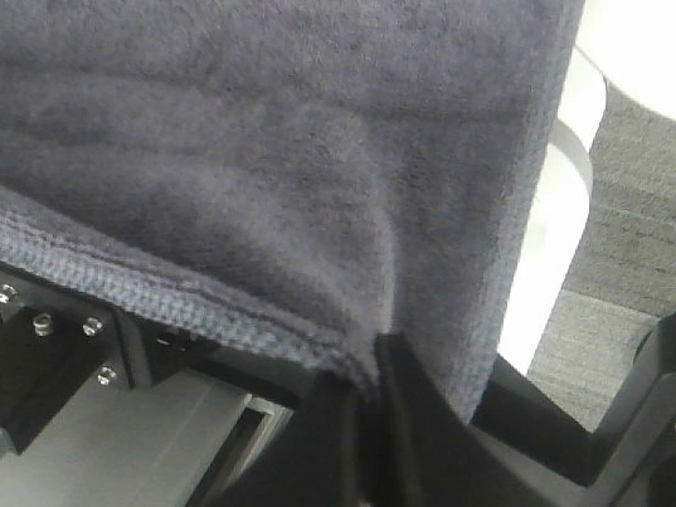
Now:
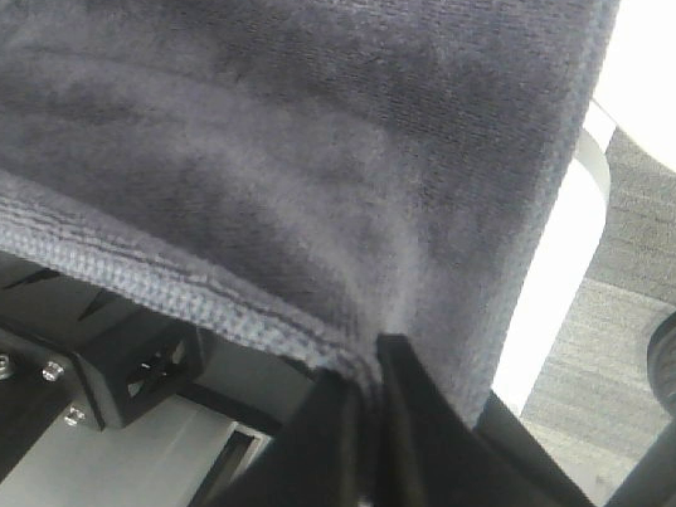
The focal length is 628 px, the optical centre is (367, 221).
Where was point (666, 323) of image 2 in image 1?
[650, 334]
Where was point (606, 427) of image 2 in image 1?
hidden
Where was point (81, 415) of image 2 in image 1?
[113, 374]
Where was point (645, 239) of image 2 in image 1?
[627, 253]
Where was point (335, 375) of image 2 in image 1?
on the gripper
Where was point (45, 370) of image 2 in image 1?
[86, 325]
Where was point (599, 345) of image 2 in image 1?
[587, 359]
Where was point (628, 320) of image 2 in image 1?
[614, 333]
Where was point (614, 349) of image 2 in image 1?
[601, 363]
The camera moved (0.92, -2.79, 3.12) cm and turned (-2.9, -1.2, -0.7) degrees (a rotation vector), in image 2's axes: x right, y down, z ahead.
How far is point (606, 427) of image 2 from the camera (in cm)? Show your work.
In image 1: hidden, so can't triangulate
Depth by eye ≈ 153.3 cm
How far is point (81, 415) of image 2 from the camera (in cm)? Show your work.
In image 1: (113, 374)
Lens distortion: small
Corrected for the turn = (113, 374) rotated by (2.9, 1.2, 0.7) degrees = (129, 337)
Disparity in y = 337 − 415 = -78 px
Pixels from centre = 337 − 221 = 116 px
Depth = (focal length × move down − pixels from centre × move ahead) / disparity = (628 × (-2.79) − 116 × 3.12) / (-78) = (-1752.12 − 361.92) / (-78) = -2114.04 / (-78) = 27.1 cm
